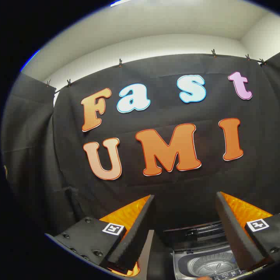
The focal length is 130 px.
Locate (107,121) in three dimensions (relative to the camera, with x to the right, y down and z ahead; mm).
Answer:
(-235, -142, 863)

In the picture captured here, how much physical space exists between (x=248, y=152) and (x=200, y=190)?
0.479 meters

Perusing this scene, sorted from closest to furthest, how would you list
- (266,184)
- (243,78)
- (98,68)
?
(266,184) → (243,78) → (98,68)

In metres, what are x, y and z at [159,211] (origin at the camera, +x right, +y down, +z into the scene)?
(0.089, 0.573, 0.734)

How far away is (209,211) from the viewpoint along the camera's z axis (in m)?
0.644

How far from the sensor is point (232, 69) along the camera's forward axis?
69.4 centimetres

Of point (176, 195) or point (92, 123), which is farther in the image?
point (92, 123)

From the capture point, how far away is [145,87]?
83.6 cm

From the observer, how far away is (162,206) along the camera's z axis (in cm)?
73.5

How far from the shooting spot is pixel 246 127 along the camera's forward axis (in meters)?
0.655

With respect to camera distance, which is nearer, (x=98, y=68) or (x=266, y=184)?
(x=266, y=184)

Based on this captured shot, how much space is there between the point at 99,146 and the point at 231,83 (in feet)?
3.753

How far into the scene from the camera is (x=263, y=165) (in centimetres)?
57.9

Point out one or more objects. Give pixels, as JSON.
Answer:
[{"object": "washing machine", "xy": [204, 257]}]

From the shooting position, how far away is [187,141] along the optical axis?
738mm

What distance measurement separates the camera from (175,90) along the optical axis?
78.5cm

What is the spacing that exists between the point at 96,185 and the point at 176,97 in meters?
0.942

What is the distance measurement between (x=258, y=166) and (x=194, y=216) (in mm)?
658
